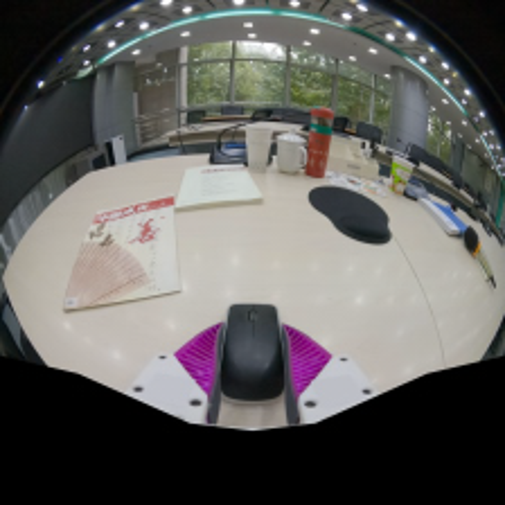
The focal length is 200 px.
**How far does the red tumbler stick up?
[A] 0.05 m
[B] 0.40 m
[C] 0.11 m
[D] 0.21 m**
D

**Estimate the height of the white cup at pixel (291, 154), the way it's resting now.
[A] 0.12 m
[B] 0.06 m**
A

